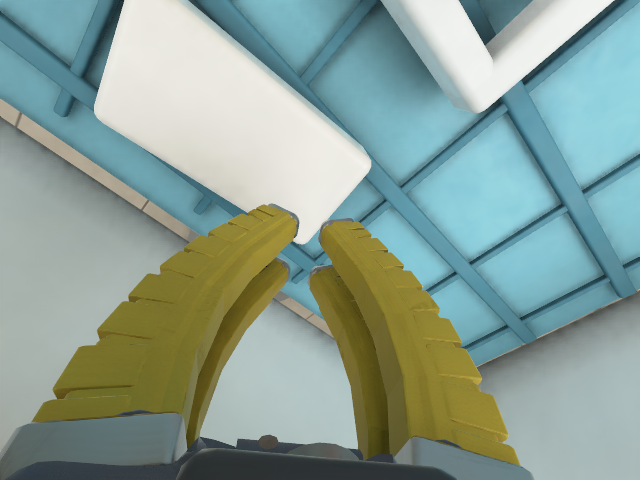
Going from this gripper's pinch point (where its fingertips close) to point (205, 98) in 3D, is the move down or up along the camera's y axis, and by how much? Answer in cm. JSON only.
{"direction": "up", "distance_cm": 9.3}

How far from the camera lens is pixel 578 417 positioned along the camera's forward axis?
0.299m

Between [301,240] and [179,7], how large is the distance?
0.518 ft

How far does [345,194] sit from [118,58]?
15.8cm

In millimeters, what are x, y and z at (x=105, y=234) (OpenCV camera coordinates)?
(-177, -5, 224)

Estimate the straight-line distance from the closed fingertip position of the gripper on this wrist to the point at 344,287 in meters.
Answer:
0.029

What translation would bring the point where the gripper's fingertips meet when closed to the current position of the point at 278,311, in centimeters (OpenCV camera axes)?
(-4.0, 7.8, 17.2)

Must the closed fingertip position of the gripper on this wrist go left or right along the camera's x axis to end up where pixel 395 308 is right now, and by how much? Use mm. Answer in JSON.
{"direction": "right", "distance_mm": 34}

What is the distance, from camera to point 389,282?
3.98 inches

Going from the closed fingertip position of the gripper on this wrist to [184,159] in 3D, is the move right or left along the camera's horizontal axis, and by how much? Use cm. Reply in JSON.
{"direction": "left", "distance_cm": 8.4}

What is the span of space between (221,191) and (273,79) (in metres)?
0.083

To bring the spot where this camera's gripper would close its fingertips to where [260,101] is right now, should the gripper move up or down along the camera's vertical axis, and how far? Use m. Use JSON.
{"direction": "up", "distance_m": 0.092}

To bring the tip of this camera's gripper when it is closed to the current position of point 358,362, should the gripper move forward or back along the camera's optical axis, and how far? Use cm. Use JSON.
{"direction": "back", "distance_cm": 4.1}

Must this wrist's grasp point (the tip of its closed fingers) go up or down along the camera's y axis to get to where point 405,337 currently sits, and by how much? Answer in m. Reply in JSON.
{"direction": "down", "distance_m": 0.023}

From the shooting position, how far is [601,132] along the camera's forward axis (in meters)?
0.219

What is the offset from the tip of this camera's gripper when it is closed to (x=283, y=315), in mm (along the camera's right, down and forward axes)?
(-35, 83, 174)

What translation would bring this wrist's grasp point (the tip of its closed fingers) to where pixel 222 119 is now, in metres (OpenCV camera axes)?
(-0.053, -0.083, 0.026)

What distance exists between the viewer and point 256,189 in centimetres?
19.7

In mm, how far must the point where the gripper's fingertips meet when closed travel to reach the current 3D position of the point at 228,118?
100

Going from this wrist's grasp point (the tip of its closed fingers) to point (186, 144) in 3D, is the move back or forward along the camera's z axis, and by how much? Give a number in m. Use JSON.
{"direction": "forward", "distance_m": 0.034}
